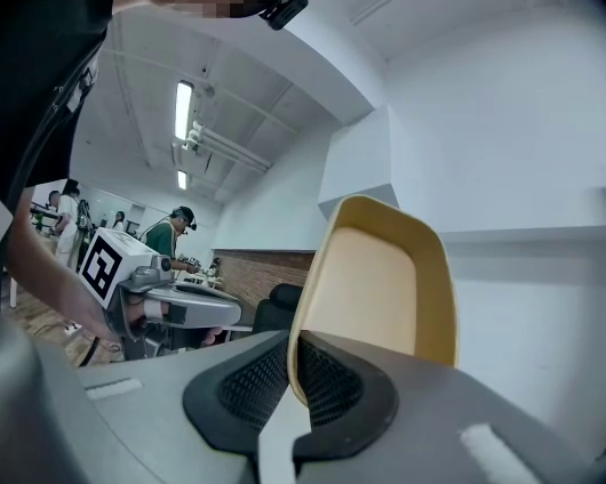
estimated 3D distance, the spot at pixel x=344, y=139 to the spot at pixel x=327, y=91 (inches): 10.6
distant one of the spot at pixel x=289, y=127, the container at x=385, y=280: spot at pixel x=289, y=127
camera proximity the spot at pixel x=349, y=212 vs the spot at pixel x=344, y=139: spot at pixel x=349, y=212
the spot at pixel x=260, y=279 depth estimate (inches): 76.6
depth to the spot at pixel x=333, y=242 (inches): 6.3
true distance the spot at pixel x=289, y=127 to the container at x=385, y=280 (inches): 98.3
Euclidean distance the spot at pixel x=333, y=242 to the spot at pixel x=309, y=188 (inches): 52.8
